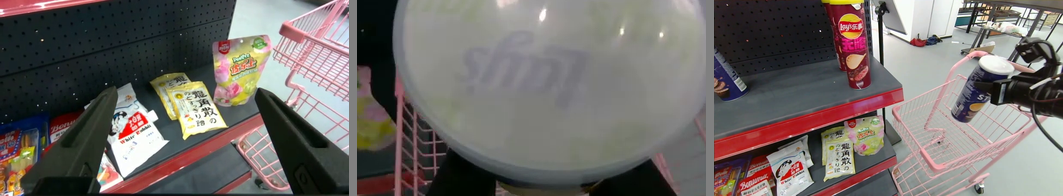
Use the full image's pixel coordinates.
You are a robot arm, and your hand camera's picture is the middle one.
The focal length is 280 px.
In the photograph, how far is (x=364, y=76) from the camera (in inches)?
16.13

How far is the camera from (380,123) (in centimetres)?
48.3

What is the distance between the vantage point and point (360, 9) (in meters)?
0.518

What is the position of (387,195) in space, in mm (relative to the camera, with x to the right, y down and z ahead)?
(-290, 197, 551)

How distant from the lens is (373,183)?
53.0 cm

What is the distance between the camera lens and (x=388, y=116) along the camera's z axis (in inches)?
18.83

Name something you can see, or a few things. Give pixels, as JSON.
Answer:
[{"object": "white lid", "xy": [554, 56]}]

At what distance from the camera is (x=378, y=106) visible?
0.444 meters

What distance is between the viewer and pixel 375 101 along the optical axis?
1.421 feet

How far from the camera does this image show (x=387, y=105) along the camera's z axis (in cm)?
46.9
